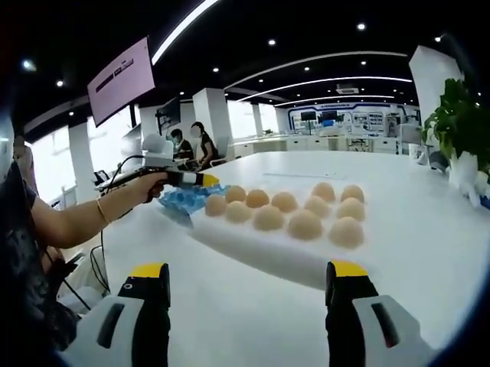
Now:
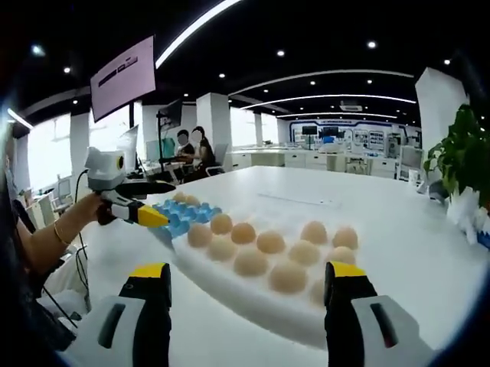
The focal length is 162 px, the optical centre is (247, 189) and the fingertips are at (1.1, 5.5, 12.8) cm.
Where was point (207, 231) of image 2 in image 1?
[223, 200]
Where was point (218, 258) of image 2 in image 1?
[236, 221]
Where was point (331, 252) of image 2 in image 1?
[341, 206]
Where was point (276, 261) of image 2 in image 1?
[291, 216]
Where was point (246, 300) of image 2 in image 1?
[265, 251]
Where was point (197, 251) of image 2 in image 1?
[215, 218]
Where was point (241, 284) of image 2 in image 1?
[260, 238]
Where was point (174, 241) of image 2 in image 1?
[192, 216]
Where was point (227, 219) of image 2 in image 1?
[240, 190]
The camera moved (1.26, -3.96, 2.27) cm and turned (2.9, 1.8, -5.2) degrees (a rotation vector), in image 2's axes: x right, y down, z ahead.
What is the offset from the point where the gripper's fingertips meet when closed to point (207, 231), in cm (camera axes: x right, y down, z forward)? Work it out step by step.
In image 1: (223, 200)
Lens distortion: too large to triangulate
Estimated depth ≈ 25.0 cm
Right of the camera ≈ -6.5 cm
Down from the camera ≈ 6.7 cm
Offset = (right, down, depth) - fingertips = (-6.5, 6.7, 25.0) - (1.1, 5.5, 12.8) = (-7.6, 1.2, 12.2) cm
Would closing now pinch that exact spot? no
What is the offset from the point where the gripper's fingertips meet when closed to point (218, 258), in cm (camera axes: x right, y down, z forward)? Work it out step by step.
In image 1: (236, 221)
Lens distortion: too large to triangulate
Estimated depth ≈ 20.9 cm
Right of the camera ≈ -4.0 cm
Down from the camera ≈ 9.5 cm
Offset = (right, down, depth) - fingertips = (-4.0, 9.5, 20.9) - (1.1, 5.5, 12.8) = (-5.1, 4.0, 8.1) cm
Would closing now pinch that exact spot? no
